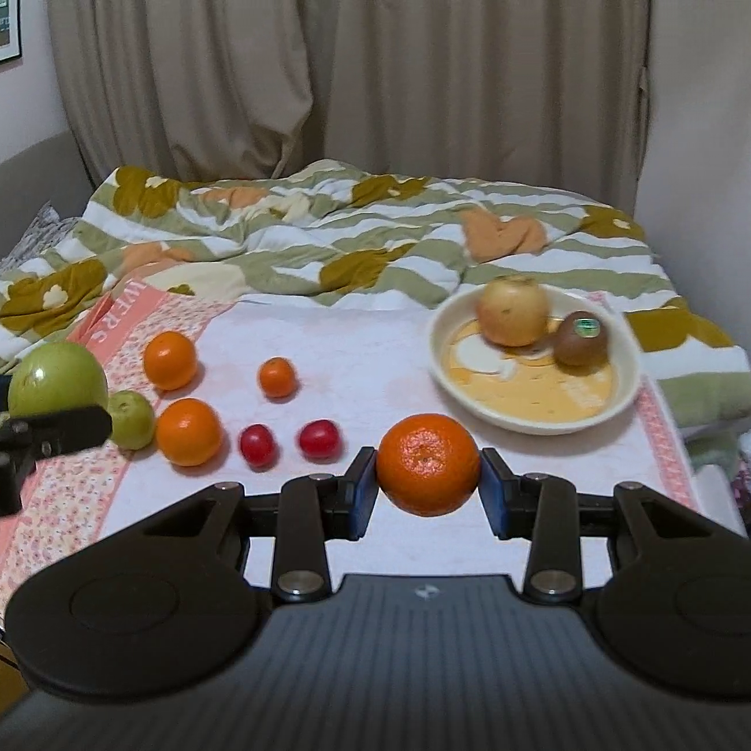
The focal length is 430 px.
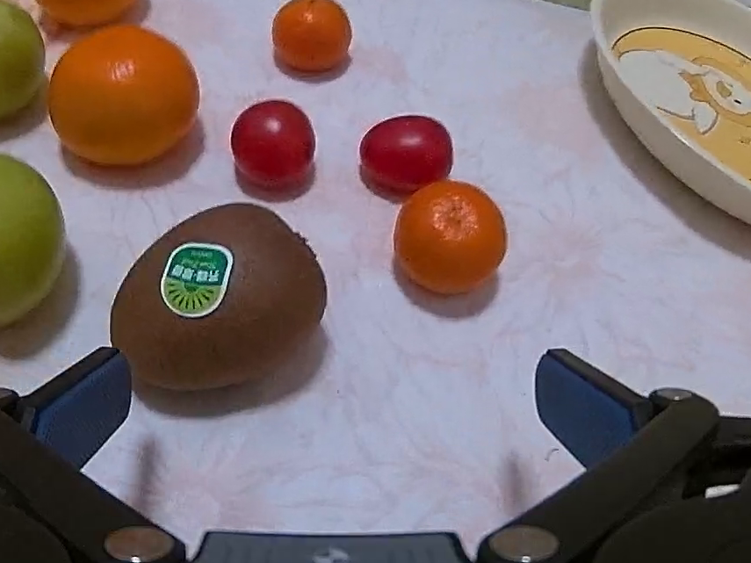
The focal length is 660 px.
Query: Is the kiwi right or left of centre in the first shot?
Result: Right.
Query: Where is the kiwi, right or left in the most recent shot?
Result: Left.
